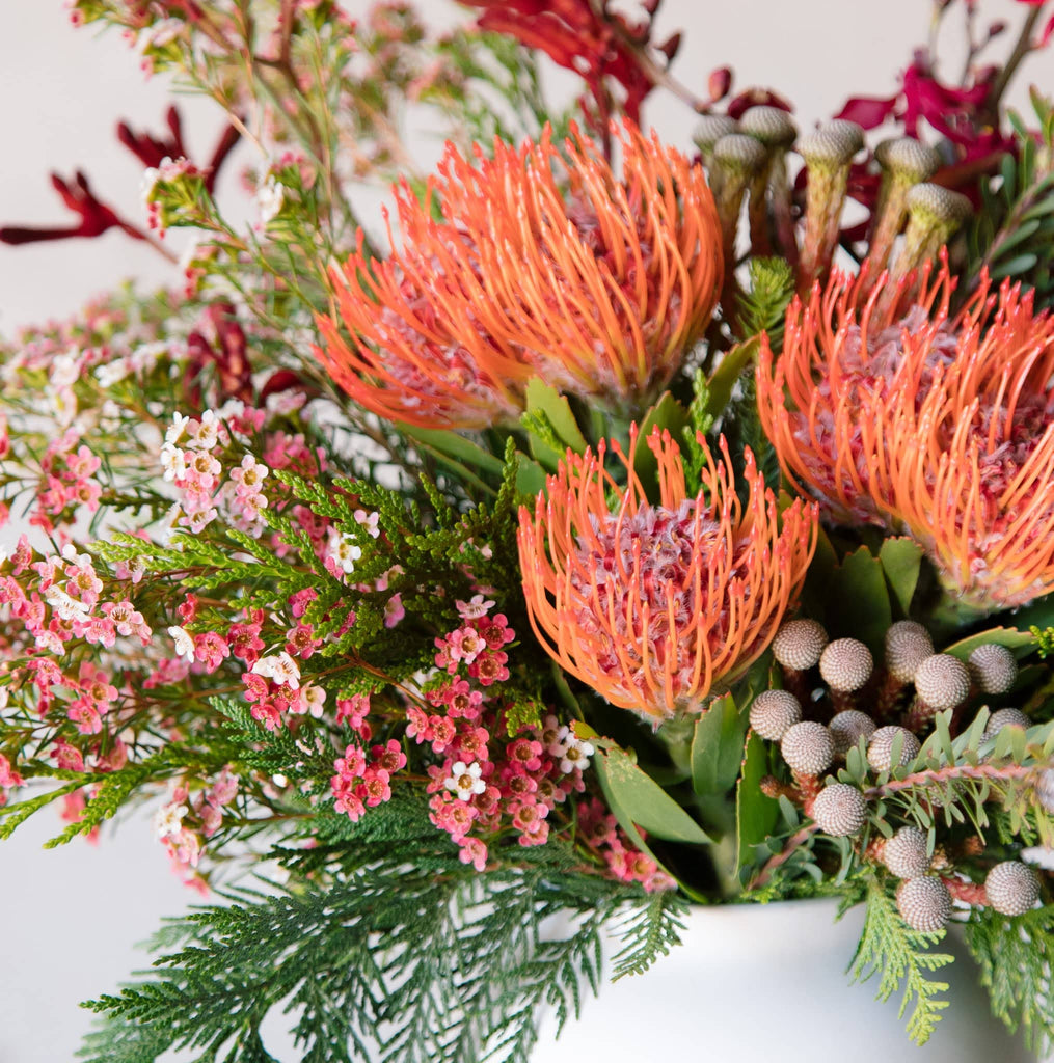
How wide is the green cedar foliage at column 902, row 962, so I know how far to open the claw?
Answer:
roughly 2.5 cm
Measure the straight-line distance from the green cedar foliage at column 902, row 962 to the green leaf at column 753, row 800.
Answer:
roughly 5.7 cm
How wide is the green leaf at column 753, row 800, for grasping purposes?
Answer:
roughly 1.1 cm
